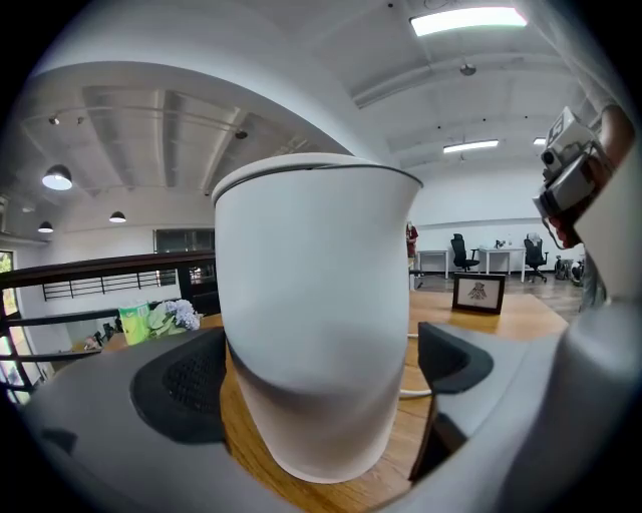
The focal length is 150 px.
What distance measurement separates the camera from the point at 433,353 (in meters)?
0.079

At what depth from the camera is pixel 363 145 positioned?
2.064 metres

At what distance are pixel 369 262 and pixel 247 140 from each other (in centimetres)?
420.9

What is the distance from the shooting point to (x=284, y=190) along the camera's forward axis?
51 millimetres

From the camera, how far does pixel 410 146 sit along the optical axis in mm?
2941

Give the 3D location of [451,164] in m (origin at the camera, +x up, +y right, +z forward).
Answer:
(2.582, 3.625, 3.135)

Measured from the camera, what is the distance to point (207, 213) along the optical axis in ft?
15.352

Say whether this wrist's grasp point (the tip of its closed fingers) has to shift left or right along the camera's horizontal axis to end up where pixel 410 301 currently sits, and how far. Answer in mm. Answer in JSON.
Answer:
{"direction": "right", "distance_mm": 313}

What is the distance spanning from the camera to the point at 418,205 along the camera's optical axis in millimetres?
3911

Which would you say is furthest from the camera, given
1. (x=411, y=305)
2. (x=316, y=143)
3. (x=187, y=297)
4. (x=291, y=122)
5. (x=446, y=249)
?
(x=446, y=249)

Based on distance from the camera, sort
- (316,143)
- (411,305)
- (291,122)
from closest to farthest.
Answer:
(411,305)
(291,122)
(316,143)

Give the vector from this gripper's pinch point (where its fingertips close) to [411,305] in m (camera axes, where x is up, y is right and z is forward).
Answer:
(-0.118, 0.297, 0.360)

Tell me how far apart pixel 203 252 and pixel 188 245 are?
17.971ft

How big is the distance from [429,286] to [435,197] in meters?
2.531

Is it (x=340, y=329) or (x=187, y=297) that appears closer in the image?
(x=340, y=329)

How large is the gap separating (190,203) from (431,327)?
21.450 ft

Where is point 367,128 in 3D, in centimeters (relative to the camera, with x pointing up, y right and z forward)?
(240.0, 82.7, 230.3)

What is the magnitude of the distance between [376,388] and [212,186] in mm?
6518

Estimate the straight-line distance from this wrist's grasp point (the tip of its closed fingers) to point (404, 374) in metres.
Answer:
0.205

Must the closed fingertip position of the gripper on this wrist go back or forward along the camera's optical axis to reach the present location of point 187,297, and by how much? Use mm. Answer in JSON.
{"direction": "forward", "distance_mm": 462}

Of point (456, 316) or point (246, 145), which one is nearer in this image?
point (456, 316)

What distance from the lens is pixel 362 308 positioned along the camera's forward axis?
5.6 cm

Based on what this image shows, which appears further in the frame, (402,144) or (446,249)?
(446,249)

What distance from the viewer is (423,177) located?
12.154 feet

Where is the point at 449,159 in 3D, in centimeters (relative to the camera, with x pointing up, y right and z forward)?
(271.3, 355.4, 310.0)

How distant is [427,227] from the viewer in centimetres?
387.6

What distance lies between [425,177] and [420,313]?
490.9 centimetres
